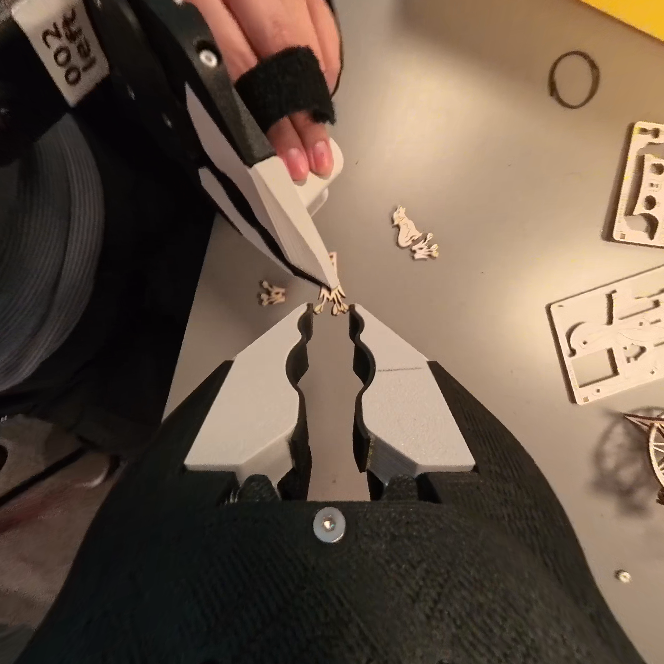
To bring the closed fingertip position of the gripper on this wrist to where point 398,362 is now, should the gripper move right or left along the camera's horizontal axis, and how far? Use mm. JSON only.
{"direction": "right", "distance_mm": 23}

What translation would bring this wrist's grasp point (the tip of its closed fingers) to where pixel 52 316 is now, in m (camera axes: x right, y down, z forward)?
(-0.249, 0.000, 0.095)

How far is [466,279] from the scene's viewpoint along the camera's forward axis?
229 mm

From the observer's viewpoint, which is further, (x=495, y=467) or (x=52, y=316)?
(x=52, y=316)

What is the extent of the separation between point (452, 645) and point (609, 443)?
0.31 meters

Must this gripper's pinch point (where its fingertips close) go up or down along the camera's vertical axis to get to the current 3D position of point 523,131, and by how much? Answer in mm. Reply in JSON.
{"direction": "up", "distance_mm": 143}

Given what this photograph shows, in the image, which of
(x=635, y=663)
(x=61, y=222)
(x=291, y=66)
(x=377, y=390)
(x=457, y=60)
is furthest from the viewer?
(x=61, y=222)

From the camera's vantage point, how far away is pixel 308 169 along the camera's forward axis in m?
0.14

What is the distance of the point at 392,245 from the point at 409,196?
0.04 metres

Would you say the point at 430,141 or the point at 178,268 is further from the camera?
the point at 178,268

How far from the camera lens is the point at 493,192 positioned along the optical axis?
0.729 ft

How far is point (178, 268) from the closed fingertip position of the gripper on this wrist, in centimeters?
26.2

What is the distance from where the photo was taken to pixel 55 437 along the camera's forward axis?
3.108 ft

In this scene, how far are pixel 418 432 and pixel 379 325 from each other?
2.04 inches

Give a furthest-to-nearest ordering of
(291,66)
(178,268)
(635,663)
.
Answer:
(178,268), (291,66), (635,663)

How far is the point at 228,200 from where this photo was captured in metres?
0.15

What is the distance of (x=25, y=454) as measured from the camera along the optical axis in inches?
37.85

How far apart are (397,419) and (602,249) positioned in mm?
269

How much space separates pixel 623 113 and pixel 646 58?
0.04 meters

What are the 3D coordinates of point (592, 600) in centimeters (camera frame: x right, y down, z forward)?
(4.2, 4.3, 4.5)

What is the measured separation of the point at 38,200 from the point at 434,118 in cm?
31.1

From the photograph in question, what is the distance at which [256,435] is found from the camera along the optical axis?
0.232 feet

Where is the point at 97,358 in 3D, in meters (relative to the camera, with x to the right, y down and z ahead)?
(-0.269, 0.031, 0.320)

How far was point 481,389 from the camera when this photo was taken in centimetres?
23.8

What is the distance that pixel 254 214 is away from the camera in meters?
0.15

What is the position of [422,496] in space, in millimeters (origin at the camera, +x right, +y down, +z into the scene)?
(21, 38, 64)

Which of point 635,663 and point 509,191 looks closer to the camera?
point 635,663
